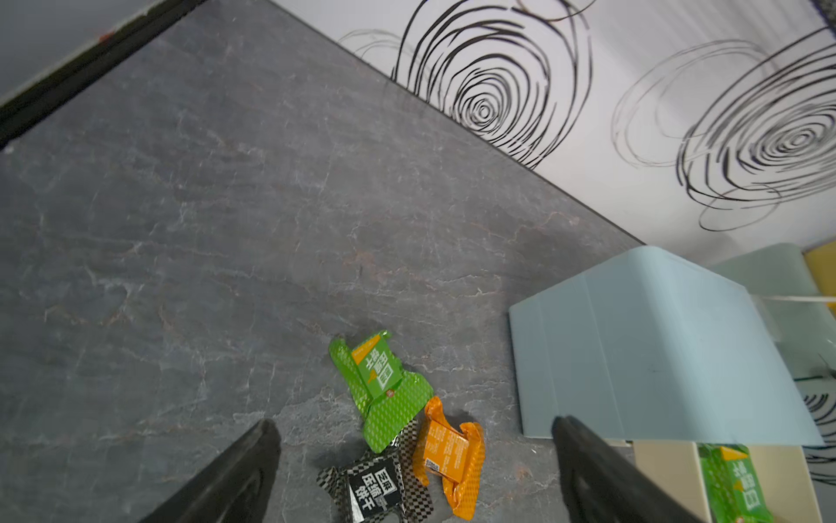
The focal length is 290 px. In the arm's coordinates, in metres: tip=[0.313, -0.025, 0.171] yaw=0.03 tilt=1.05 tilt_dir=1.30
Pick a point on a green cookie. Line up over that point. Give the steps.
Green cookie: pixel (379, 385)
Spot straight below the gripper: (317, 433)
Gap right in the picture: about 0.042 m
Gap up in the picture: about 0.034 m
Picture right, in the arm's axes = (cos(yaw), sin(yaw)) = (cos(0.03), sin(0.03)) = (1.000, 0.030)
Picture up, in the arm's axes = (-sin(yaw), cos(yaw)) = (-0.030, 1.000)
Move = gap right * picture right + gap up * picture up = 0.042 * (1.000, 0.030) + 0.034 * (-0.030, 1.000) = (0.041, 0.035) m
Goal = tip + move = (0.313, -0.025) + (0.041, 0.035) = (0.354, 0.010) m
Length of the move = sqrt(0.041^2 + 0.035^2) = 0.054 m
Lined up already (within 0.02 m)? 0.054 >= 0.02, so no
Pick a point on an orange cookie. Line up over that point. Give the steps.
Orange cookie: pixel (450, 453)
Spot straight below the gripper: (317, 433)
Gap right in the picture: about 0.108 m
Gap up in the picture: about -0.013 m
Picture right, in the arm's axes = (cos(yaw), sin(yaw)) = (cos(0.03), sin(0.03)) = (1.000, 0.030)
Picture up, in the arm's axes = (-sin(yaw), cos(yaw)) = (-0.030, 1.000)
Move = gap right * picture right + gap up * picture up = 0.108 * (1.000, 0.030) + (-0.013) * (-0.030, 1.000) = (0.108, -0.010) m
Goal = tip + move = (0.313, -0.025) + (0.108, -0.010) = (0.421, -0.035) m
Length of the move = sqrt(0.108^2 + (-0.010)^2) = 0.108 m
Lined up already (within 0.02 m)? 0.108 >= 0.02, so no
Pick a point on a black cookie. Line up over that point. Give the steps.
Black cookie: pixel (375, 489)
Spot straight below the gripper: (317, 433)
Gap right in the picture: about 0.042 m
Gap up in the picture: about -0.032 m
Picture right, in the arm's axes = (cos(yaw), sin(yaw)) = (cos(0.03), sin(0.03)) = (1.000, 0.030)
Picture up, in the arm's axes = (-sin(yaw), cos(yaw)) = (-0.030, 1.000)
Move = gap right * picture right + gap up * picture up = 0.042 * (1.000, 0.030) + (-0.032) * (-0.030, 1.000) = (0.043, -0.031) m
Goal = tip + move = (0.313, -0.025) + (0.043, -0.031) = (0.356, -0.056) m
Length of the move = sqrt(0.043^2 + (-0.031)^2) = 0.053 m
Lined up already (within 0.02 m)? 0.053 >= 0.02, so no
